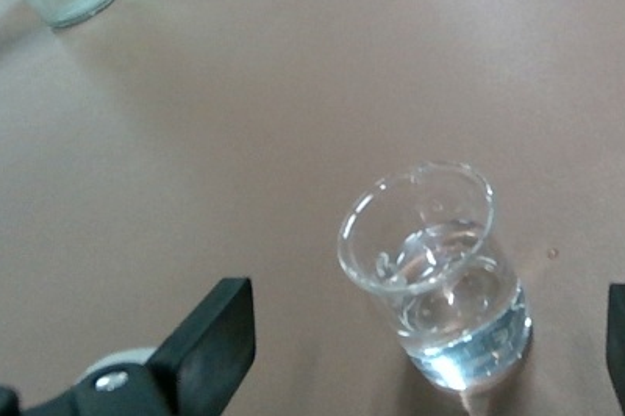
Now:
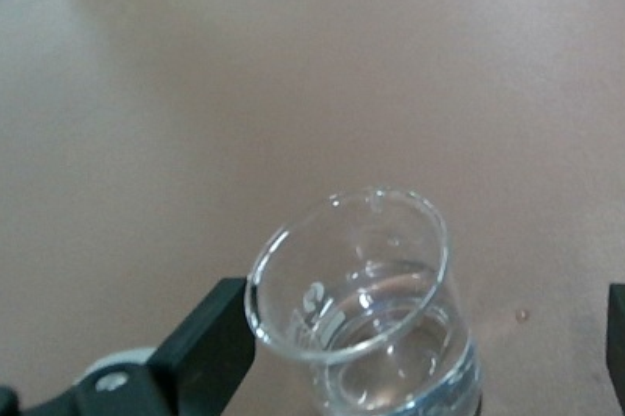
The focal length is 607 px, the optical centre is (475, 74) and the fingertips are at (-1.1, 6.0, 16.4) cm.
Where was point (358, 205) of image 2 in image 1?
[406, 182]
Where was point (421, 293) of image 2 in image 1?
[471, 243]
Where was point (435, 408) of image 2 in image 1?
[498, 332]
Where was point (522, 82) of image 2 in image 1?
[517, 67]
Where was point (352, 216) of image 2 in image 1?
[405, 190]
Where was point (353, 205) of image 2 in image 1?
[401, 183]
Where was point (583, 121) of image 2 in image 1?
[576, 92]
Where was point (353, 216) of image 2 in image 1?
[406, 190]
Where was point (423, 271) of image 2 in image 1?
[474, 228]
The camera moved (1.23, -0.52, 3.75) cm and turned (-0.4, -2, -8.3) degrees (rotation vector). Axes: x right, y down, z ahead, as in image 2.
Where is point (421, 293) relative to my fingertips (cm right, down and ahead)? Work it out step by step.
Match in image 1: (471, 243)
Lens distortion: small
Corrected for the turn = (471, 243) rotated by (0.4, 2, 8.3) degrees = (468, 238)
Parallax in y = 238 - 293 = -55 px
Pixels from centre = 238 - 74 = 164 px
Depth = (focal length × move down - pixels from centre × move ahead) / parallax = (607 × (-0.52) - 164 × 3.75) / (-55) = (-315.64 - 615) / (-55) = -930.64 / (-55) = 16.9 cm
Right of the camera = (x - centre x) × depth / focal length = (421 - 475) × 16.9 / 607 = -1.5 cm
Down from the camera = (y - centre y) × depth / focal length = (293 - 74) × 16.9 / 607 = 6.1 cm
From the fingertips = (right, down, depth) - fingertips = (-1.5, 6.1, 16.9) - (-1.1, 6.0, 16.4) = (-0.4, 0.1, 0.5) cm
Would closing now pinch that exact spot? maybe
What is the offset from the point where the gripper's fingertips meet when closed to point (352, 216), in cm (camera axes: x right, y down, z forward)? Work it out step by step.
Match in image 1: (405, 190)
Lens distortion: small
Corrected for the turn = (405, 190) rotated by (0.4, 2, 8.3) degrees = (411, 175)
Parallax in x = 411 - 352 = 59 px
Pixels from centre = 411 - 475 = -64 px
Depth = (focal length × move right - pixels from centre × move ahead) / parallax = (607 × 1.23 - (-64) × 3.75) / 59 = (746.61 - (-240)) / 59 = 986.61 / 59 = 16.7 cm
Right of the camera = (x - centre x) × depth / focal length = (352 - 475) × 16.7 / 607 = -3.4 cm
Down from the camera = (y - centre y) × depth / focal length = (216 - 74) × 16.7 / 607 = 3.9 cm
From the fingertips = (right, down, depth) - fingertips = (-3.4, 3.9, 16.7) - (-1.1, 6.0, 16.4) = (-2.3, -2.1, 0.3) cm
Would closing now pinch that exact spot? no
